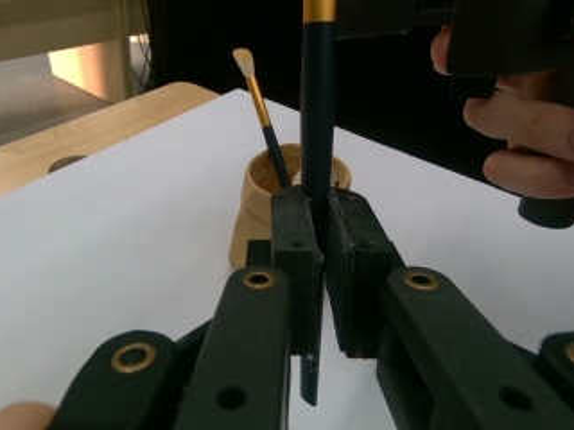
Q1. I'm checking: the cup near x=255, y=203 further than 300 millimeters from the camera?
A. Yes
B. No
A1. B

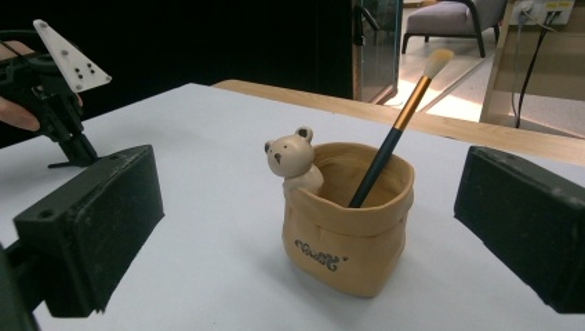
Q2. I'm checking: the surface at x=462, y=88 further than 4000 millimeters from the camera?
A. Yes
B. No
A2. B

